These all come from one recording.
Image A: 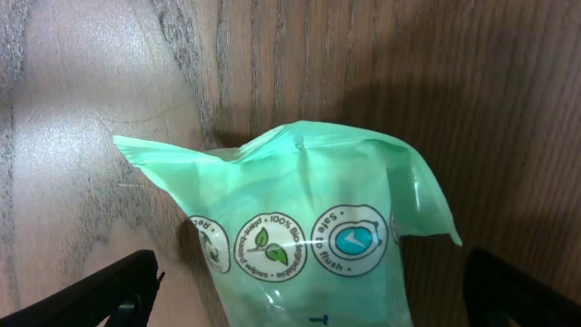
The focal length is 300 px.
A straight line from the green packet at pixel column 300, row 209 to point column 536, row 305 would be 57 mm long.
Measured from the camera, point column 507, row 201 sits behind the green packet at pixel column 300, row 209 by 49 mm.
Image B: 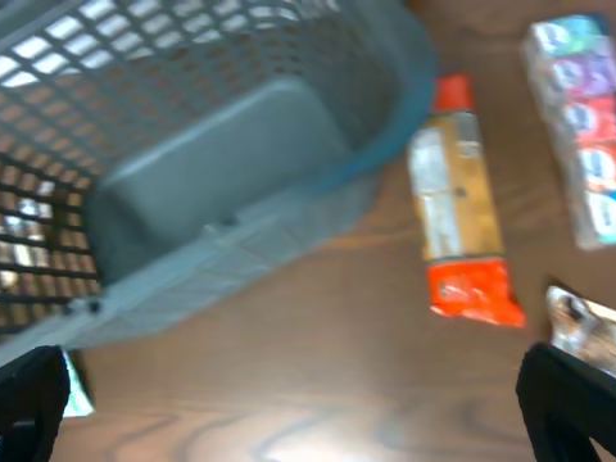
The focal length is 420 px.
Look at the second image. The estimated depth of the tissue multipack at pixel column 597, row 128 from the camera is 439 mm.
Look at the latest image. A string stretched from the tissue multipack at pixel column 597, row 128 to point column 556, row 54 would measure 99 mm.
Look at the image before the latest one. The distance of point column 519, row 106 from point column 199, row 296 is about 131 mm.
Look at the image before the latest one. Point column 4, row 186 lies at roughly 95 mm from the camera.
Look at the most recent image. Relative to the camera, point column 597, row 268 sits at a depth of 461 mm.
